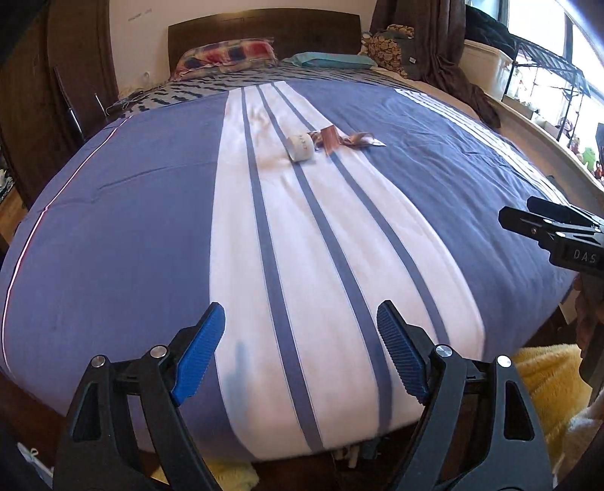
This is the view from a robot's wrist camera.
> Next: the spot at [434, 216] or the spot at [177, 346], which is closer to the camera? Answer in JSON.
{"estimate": "spot at [177, 346]"}
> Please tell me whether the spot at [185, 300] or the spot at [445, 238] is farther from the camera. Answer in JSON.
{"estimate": "spot at [445, 238]"}
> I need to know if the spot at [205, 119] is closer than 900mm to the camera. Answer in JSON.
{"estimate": true}
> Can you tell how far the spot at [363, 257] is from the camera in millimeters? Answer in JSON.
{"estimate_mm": 179}
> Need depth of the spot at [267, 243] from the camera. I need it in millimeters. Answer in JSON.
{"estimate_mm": 189}
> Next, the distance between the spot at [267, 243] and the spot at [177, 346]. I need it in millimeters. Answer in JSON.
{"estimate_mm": 122}
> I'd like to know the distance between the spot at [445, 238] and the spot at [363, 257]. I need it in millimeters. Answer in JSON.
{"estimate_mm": 88}
